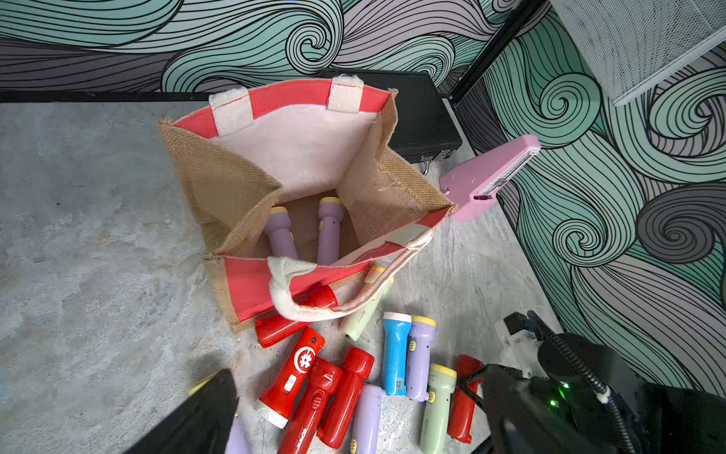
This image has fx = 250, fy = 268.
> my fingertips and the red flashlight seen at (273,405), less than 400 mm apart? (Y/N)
Y
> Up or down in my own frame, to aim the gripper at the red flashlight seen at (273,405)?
Move the gripper down.
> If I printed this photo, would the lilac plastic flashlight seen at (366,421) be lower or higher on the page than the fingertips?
In the photo, the lilac plastic flashlight seen at (366,421) appears lower than the fingertips.
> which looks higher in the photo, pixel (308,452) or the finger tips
The finger tips are higher in the photo.
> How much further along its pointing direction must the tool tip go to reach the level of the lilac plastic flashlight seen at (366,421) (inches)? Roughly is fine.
6 in along the approach axis.
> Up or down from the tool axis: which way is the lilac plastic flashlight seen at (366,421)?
Move down.
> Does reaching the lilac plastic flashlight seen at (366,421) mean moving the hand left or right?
I'd say right.
